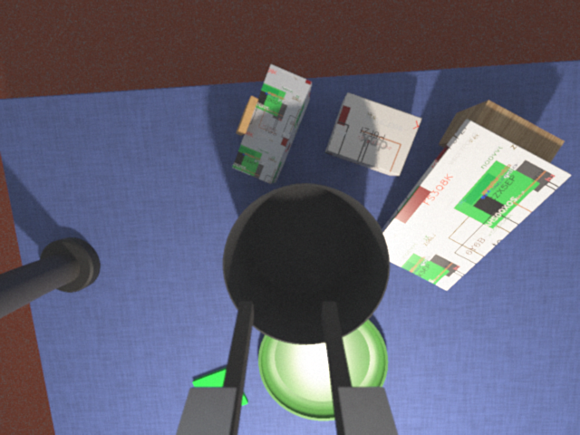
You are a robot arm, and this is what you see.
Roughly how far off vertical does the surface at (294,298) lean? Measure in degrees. 3
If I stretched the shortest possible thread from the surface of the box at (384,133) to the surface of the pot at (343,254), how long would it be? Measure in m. 0.048
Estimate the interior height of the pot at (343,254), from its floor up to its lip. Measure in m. 0.135
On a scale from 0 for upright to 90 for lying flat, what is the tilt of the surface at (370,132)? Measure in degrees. 90
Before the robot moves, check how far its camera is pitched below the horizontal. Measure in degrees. 81
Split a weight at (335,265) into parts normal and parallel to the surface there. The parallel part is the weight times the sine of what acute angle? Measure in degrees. 0
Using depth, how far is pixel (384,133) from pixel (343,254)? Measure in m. 0.190
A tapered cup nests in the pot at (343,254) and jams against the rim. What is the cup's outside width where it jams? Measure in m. 0.185
